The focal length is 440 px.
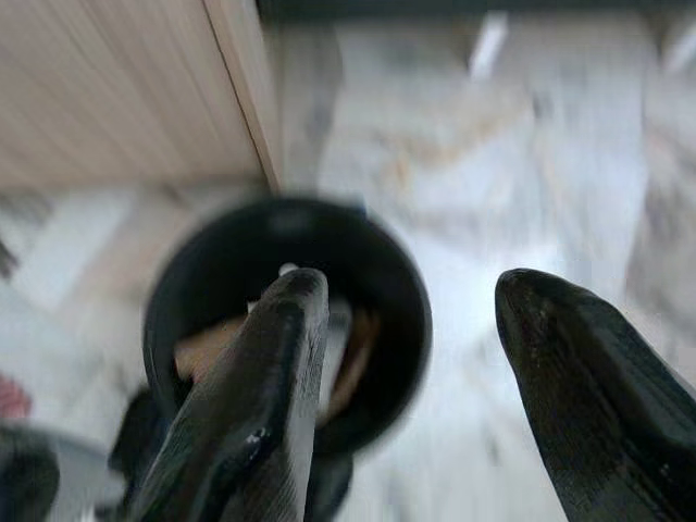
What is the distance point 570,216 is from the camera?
803 mm

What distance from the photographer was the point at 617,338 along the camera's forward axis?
0.212 feet

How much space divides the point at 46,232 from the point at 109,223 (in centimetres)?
11.3

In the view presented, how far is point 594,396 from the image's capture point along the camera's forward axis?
62 millimetres

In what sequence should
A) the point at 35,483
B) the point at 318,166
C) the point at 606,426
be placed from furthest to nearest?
the point at 318,166 > the point at 35,483 > the point at 606,426

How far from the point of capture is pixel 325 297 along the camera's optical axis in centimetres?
9.2

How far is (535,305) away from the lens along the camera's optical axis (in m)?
0.078

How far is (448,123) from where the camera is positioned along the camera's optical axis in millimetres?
847

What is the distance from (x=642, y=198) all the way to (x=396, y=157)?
18.16 inches

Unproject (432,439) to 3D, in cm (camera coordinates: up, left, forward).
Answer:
(-28.1, -13.4, 69.2)

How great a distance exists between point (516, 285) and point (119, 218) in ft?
2.876

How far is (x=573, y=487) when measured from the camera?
6.8 centimetres

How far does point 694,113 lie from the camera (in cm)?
85.9

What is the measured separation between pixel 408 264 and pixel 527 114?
1.820ft

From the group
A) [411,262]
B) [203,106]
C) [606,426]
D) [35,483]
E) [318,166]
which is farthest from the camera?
[318,166]

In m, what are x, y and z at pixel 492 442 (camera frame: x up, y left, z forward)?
(-0.284, -0.228, 0.692)

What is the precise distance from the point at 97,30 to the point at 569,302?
1.632 feet

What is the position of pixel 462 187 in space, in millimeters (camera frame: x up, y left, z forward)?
(132, -214, 815)

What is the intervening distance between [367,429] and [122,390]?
0.480m

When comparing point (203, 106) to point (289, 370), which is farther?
point (203, 106)

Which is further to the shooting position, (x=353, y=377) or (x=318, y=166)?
(x=318, y=166)

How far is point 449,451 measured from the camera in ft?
2.256
